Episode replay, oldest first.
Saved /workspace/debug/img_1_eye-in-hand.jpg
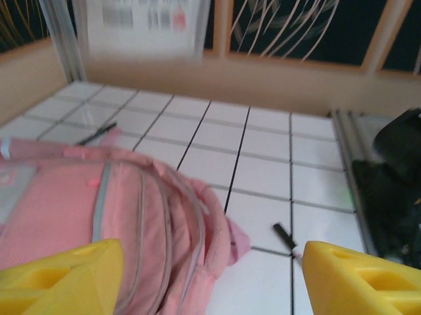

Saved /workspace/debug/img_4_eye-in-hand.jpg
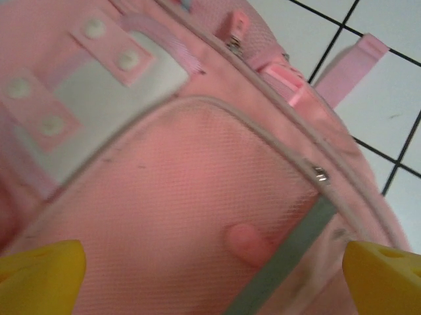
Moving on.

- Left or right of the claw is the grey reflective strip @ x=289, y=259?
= right
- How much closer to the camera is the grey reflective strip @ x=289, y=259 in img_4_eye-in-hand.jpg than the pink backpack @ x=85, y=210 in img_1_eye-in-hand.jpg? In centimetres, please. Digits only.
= 18.9
